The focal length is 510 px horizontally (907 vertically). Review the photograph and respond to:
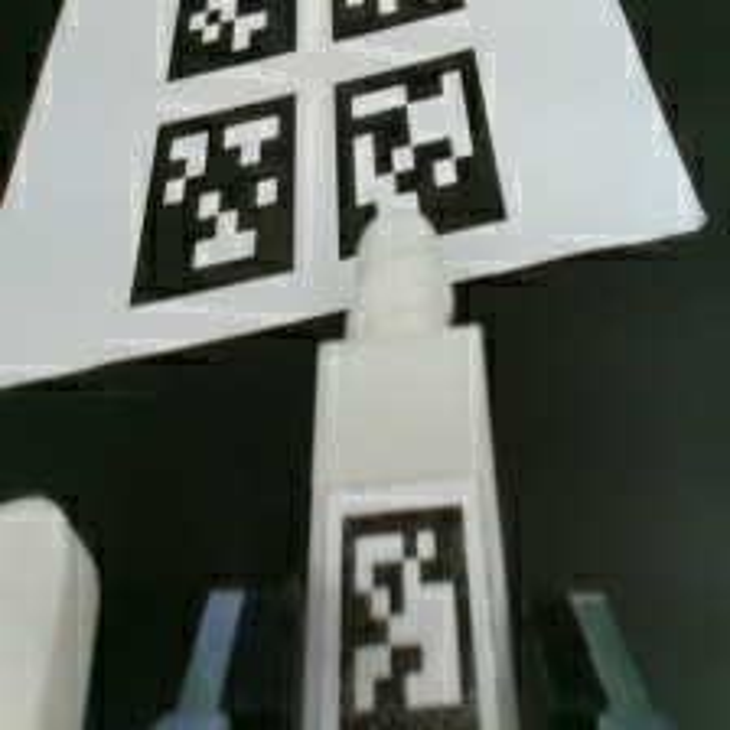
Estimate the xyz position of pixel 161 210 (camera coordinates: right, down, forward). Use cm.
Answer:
(-6.6, -2.6, 16.3)

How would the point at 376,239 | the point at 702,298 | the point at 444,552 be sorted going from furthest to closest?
the point at 702,298
the point at 376,239
the point at 444,552

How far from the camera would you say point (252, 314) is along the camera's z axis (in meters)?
0.143

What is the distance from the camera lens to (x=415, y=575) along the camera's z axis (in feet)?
0.235

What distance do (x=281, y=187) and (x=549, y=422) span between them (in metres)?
0.089

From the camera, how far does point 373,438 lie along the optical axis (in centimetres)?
8.0

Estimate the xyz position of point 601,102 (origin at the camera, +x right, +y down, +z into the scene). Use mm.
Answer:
(71, -44, 158)

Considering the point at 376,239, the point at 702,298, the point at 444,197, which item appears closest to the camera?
the point at 376,239

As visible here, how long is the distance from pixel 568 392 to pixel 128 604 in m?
0.105

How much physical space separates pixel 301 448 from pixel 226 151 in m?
0.074

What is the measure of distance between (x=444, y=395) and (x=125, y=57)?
0.172 metres

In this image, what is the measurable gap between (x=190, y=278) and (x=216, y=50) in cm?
6.7

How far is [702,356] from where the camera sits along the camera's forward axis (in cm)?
12.2

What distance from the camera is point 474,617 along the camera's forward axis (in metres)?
0.069

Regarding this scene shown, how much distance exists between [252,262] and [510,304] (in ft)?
0.240

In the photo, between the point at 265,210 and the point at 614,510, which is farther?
the point at 265,210

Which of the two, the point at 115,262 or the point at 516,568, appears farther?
the point at 115,262

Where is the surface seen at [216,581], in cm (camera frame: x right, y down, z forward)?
(-3.4, 2.8, 11.5)

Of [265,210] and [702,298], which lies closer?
[702,298]

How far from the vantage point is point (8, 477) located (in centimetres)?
13.2

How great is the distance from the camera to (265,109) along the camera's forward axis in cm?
17.6

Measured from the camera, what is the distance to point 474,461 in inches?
3.02

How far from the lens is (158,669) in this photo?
10.9 centimetres
